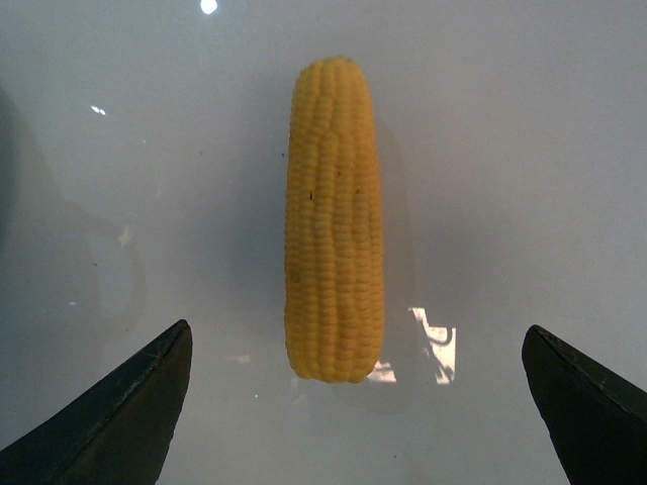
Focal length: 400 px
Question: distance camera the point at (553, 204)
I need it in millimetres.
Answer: Around 217 millimetres.

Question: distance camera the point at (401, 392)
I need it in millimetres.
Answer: Around 227 millimetres.

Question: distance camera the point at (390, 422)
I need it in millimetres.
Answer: Around 229 millimetres.

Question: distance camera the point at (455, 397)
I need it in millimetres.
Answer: Around 224 millimetres.

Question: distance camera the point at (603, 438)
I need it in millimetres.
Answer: Around 75 millimetres.

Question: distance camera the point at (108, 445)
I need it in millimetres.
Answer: Around 67 millimetres.

